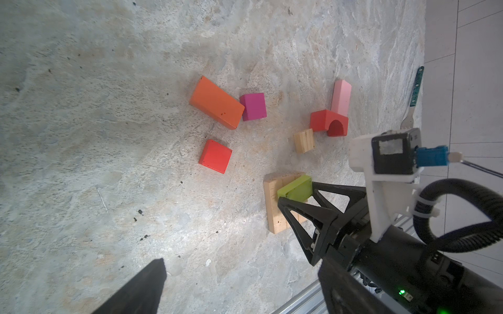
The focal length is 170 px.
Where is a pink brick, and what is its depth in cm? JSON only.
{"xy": [339, 108], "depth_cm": 30.9}
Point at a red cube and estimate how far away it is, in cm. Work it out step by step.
Position in the image: (215, 156)
Opposite edges: (203, 150), (228, 161)
Apparent size = √((228 − 203)² + (161 − 150)²) = 27 px
True size ≈ 3.3 cm
Depth = focal length × true size / apparent size = 170 × 3.3 / 27 = 20.8 cm
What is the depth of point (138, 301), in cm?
6.7
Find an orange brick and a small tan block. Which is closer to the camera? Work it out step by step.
Orange brick: pixel (210, 99), depth ≈ 19.7 cm
Small tan block: pixel (302, 138), depth ≈ 27.3 cm
Comparison: 19.7 < 27.3
Closer: orange brick
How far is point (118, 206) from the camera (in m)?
0.17
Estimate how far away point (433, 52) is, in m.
0.49
